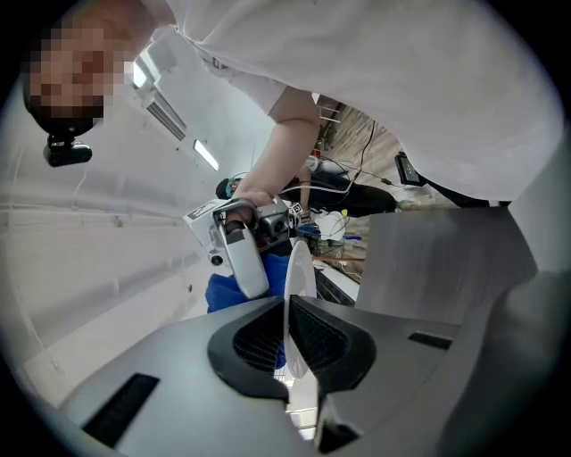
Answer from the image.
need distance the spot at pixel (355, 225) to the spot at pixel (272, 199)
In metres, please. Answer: ~2.230 m.
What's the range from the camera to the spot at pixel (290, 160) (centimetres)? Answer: ~26.4 cm.
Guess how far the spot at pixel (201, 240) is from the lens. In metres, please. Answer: ~0.174 m.
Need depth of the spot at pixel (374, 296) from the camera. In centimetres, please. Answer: ~61.8 cm.
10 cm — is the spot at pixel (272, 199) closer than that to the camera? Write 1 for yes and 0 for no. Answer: 0
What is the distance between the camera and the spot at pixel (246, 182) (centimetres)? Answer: ~24.3 cm.
